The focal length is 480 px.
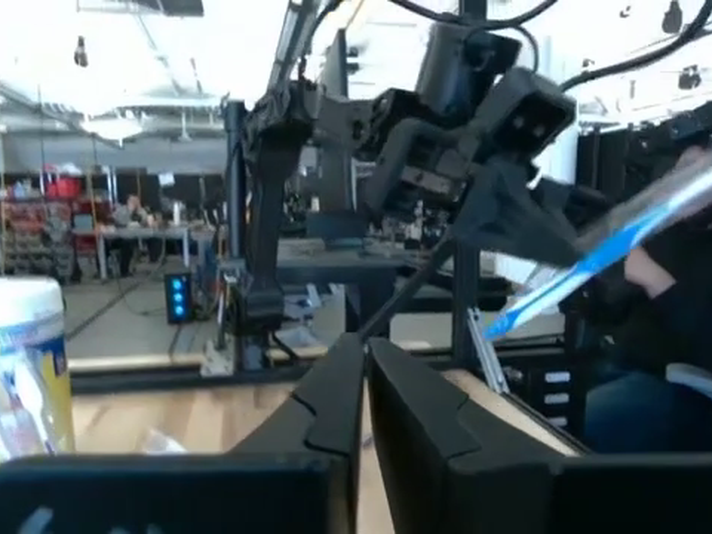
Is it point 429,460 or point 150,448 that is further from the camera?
point 150,448

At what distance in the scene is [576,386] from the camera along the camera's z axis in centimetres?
91.4

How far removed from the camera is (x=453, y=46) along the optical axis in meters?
0.362

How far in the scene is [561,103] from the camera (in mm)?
324

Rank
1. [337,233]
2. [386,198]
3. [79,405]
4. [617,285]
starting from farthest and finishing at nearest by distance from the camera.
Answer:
[337,233] → [617,285] → [79,405] → [386,198]

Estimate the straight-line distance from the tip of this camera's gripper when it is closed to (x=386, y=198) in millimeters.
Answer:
206

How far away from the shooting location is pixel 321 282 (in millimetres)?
1208

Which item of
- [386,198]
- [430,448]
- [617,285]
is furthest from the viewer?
[617,285]

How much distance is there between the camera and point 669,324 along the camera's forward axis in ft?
2.918

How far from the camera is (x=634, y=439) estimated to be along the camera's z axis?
938mm

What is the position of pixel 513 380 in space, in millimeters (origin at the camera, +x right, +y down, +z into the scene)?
(279, 202, 874)

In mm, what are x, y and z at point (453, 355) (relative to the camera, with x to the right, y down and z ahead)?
(169, 155, 857)

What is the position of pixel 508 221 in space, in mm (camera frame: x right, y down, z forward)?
(96, -29, 313)

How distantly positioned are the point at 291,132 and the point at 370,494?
44.9cm

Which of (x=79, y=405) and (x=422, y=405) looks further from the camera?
(x=79, y=405)

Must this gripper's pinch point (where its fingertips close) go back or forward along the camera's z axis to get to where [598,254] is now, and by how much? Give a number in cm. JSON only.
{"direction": "forward", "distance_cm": 16.4}

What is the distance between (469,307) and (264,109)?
474 mm

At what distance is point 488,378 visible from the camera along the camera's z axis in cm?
78.4

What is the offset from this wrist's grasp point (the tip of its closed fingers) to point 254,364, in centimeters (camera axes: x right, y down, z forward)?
(-17.0, 14.0, 67.1)

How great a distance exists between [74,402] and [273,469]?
77.4cm

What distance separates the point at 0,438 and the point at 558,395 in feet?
2.803

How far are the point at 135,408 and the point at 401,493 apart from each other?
2.237ft

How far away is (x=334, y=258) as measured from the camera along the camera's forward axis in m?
1.294

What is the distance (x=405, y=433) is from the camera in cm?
7.6

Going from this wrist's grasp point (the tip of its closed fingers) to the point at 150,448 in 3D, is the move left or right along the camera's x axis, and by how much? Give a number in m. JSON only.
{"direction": "left", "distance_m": 0.248}

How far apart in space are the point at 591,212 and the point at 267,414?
0.482 m

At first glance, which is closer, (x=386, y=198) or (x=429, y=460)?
(x=429, y=460)
